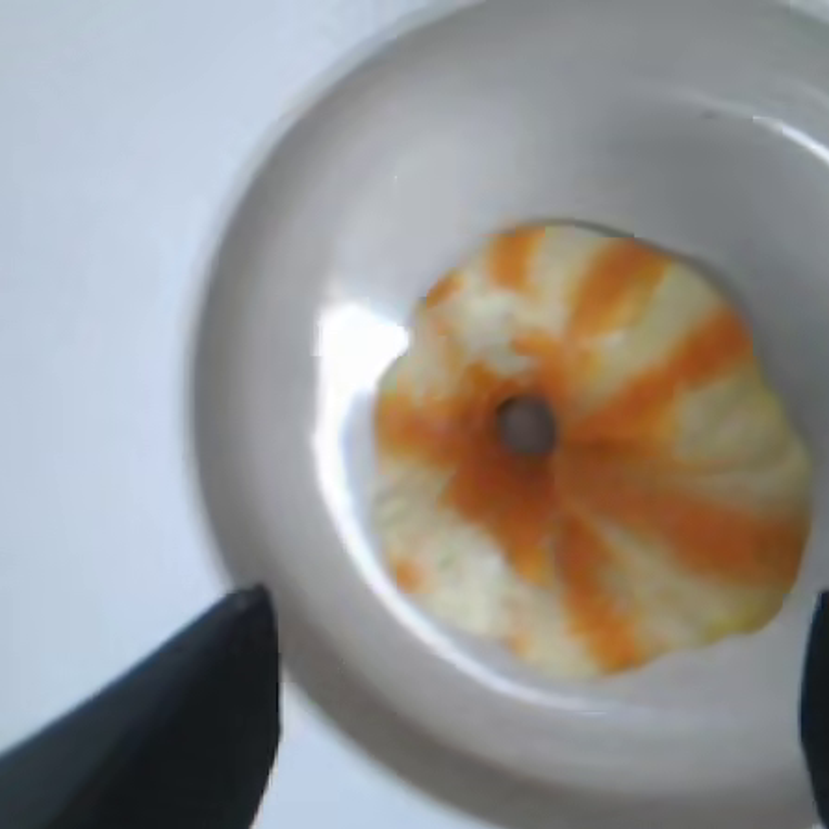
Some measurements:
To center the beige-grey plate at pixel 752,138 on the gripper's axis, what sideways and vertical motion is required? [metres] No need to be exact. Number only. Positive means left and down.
(-0.05, -0.06)
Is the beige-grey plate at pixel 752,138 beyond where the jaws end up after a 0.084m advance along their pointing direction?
yes
